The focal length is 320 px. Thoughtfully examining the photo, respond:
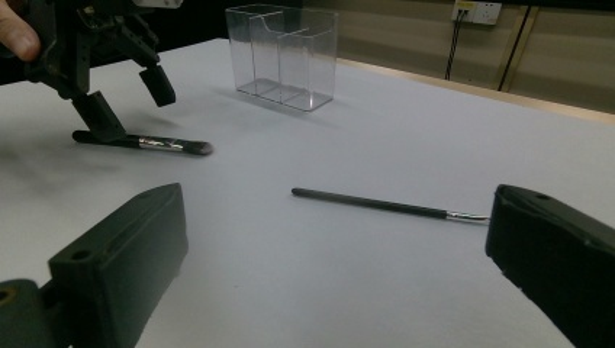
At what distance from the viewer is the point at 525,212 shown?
79mm

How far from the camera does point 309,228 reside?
0.22m

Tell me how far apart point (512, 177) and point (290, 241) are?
200 mm

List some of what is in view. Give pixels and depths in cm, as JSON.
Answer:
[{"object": "organizer", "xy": [283, 58], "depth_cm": 35.2}, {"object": "thin brush", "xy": [377, 202], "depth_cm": 23.7}, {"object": "flat brush", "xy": [145, 144], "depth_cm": 29.9}]

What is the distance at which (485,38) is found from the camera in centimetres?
129.5

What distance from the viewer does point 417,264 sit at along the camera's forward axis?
193mm

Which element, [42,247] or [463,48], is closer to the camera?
[42,247]

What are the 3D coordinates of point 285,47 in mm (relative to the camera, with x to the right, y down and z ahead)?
(-24, -137, 343)

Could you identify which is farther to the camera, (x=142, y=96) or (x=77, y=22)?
(x=142, y=96)

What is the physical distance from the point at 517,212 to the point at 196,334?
153 millimetres

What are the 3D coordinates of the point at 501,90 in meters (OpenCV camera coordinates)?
(0.841, -0.358, 1.355)

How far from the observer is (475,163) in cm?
28.6

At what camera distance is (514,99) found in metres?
0.46

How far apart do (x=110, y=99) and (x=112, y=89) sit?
0.04 meters

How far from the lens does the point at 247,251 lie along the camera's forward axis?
0.20 meters

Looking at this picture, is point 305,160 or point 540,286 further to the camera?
point 305,160

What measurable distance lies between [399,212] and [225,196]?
5.25 inches

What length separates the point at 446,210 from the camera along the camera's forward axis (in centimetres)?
22.7
